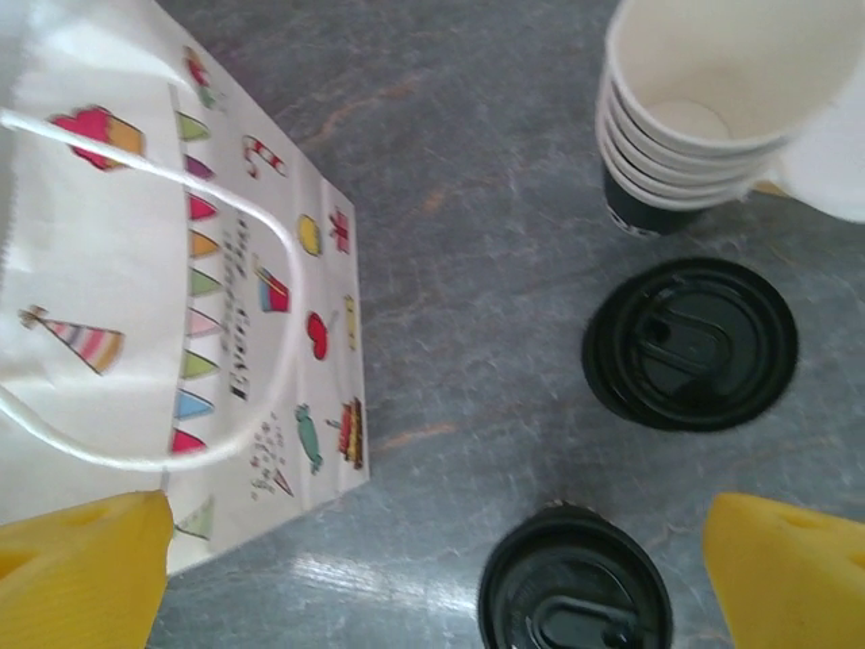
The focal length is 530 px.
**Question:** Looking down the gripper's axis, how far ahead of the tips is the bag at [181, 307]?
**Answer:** 10.6 centimetres

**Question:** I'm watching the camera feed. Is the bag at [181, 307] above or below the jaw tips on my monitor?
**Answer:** Above

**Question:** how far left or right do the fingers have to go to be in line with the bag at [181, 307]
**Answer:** Left by 9.4 centimetres

